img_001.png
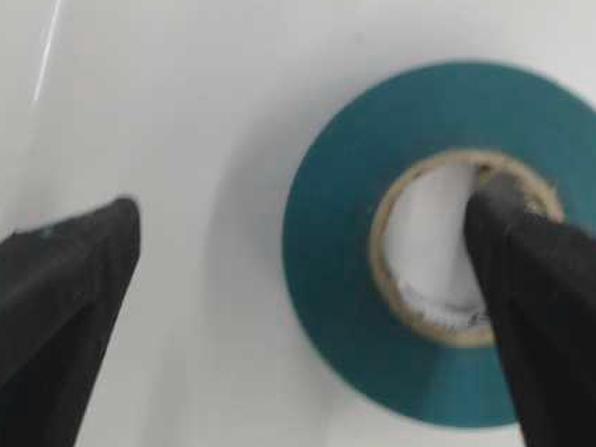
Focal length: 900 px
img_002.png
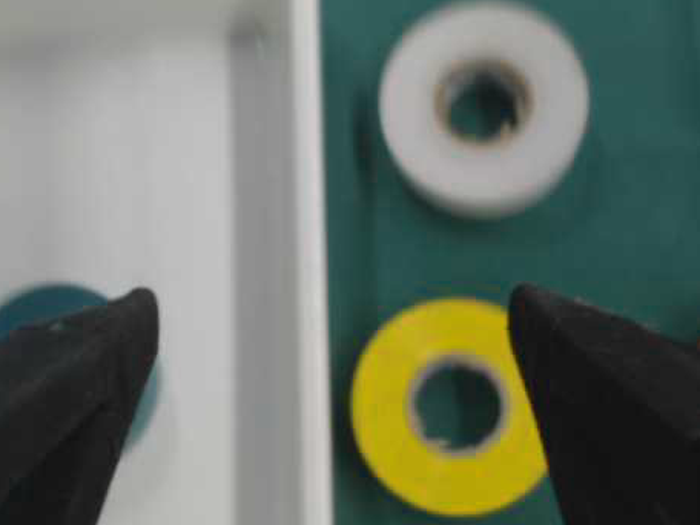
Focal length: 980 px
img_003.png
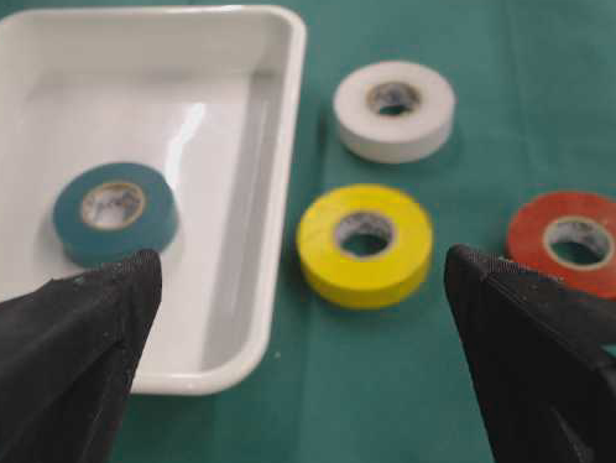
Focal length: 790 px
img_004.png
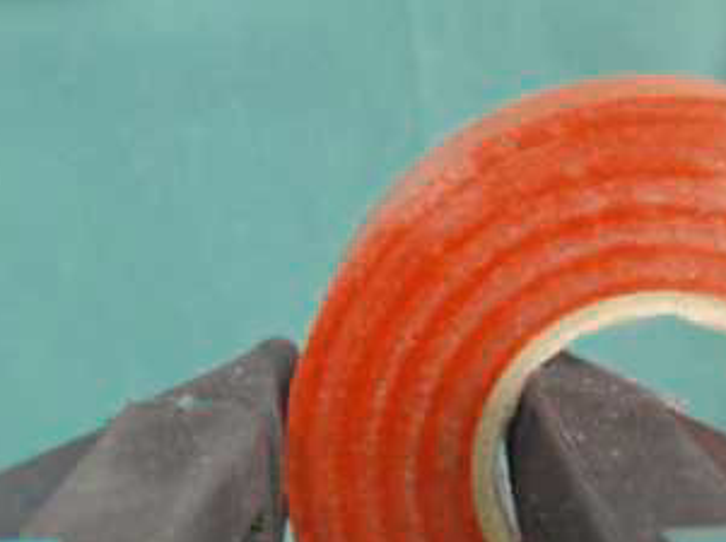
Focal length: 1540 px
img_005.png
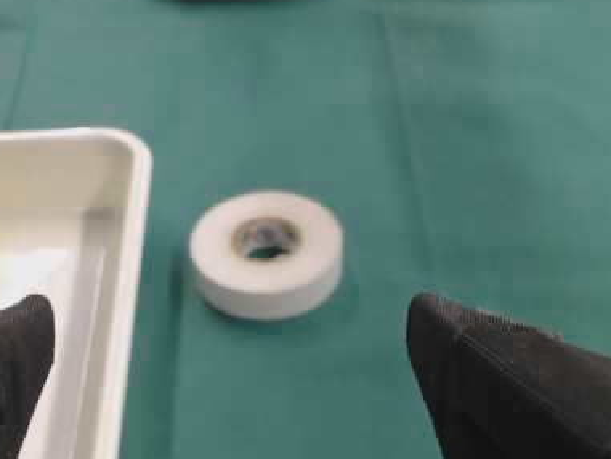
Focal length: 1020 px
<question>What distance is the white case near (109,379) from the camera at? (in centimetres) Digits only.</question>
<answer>41.8</answer>
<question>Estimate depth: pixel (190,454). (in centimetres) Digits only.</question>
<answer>43.9</answer>
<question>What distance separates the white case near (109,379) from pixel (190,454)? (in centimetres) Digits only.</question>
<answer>5.2</answer>
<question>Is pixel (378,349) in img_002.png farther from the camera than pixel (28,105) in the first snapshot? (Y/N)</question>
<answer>Y.</answer>
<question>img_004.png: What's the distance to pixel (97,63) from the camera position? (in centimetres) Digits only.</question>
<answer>35.4</answer>
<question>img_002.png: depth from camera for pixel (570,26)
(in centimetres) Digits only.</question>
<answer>39.4</answer>
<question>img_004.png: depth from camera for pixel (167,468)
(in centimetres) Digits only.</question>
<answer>11.3</answer>
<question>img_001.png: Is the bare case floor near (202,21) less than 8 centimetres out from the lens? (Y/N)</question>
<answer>N.</answer>
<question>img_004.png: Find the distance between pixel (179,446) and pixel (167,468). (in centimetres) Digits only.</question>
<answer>0.7</answer>
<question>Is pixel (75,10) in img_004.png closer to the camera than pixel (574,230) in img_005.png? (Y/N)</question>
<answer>Y.</answer>
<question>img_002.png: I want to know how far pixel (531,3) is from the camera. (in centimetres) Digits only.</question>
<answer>39.8</answer>
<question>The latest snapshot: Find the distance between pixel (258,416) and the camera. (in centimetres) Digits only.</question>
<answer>45.5</answer>
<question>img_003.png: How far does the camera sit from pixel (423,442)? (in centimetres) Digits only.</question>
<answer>37.9</answer>
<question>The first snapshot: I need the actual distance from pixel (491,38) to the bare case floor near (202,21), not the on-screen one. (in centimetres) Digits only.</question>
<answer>6.3</answer>
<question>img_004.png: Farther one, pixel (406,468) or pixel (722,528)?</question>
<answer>pixel (406,468)</answer>
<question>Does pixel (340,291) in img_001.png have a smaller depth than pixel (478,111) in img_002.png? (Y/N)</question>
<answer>Y.</answer>
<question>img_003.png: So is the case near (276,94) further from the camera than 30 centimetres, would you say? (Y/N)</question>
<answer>Y.</answer>
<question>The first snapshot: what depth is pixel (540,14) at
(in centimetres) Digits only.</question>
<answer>18.9</answer>
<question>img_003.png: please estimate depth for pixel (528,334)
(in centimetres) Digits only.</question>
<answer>11.9</answer>
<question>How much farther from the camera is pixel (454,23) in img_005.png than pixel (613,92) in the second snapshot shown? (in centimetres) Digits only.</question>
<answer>31.5</answer>
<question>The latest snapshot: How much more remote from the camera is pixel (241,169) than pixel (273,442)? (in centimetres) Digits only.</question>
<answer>14.5</answer>
